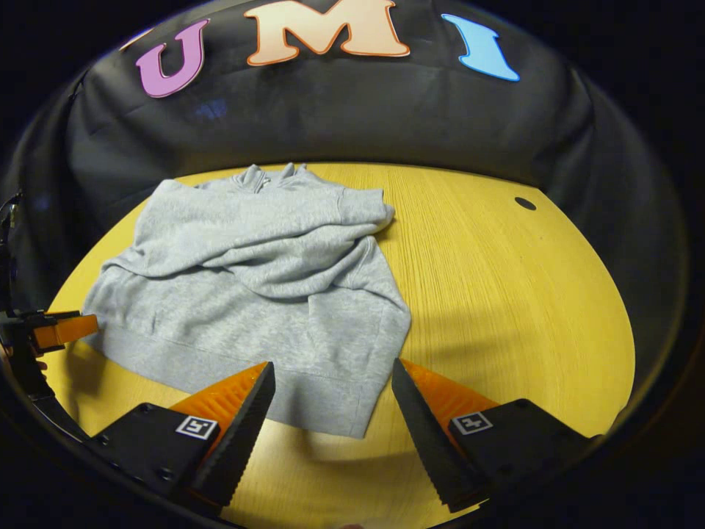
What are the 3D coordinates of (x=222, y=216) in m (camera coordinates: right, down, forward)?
(-0.182, -0.079, 0.293)

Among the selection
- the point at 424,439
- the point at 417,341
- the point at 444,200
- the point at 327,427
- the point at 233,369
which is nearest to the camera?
the point at 424,439

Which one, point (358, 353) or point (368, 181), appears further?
point (368, 181)

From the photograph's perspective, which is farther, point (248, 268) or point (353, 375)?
point (248, 268)

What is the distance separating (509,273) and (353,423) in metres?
0.26

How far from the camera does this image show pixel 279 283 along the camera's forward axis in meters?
0.24

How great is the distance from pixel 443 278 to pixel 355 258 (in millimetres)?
104

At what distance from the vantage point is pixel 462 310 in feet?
0.72

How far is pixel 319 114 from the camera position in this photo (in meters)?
0.43

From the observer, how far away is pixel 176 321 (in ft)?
0.63

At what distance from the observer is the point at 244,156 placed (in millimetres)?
515

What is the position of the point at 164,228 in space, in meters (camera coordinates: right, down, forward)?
(-0.266, -0.062, 0.256)

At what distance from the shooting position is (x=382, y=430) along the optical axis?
133 mm

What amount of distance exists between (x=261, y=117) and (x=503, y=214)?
0.58m

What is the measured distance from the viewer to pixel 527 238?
313 mm

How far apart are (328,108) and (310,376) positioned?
0.56 m

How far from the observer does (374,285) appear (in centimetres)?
24.0

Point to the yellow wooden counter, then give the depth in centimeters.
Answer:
(509, 294), 23.2 centimeters
